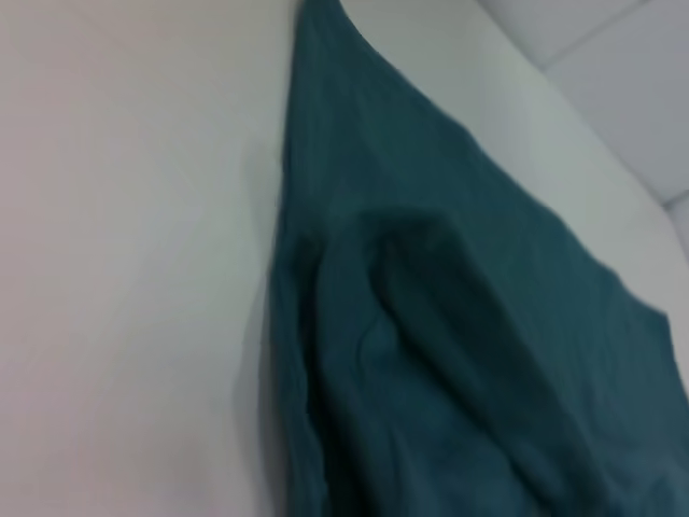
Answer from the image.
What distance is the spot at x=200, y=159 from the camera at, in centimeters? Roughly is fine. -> About 29 cm.
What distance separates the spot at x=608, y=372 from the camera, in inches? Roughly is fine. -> About 20 in.
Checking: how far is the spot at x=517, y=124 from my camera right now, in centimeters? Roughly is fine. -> About 69 cm.
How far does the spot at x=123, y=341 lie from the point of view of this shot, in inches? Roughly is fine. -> About 8 in.
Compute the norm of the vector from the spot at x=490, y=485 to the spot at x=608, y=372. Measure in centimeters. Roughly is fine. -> About 25 cm.
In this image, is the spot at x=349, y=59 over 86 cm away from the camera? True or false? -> False.
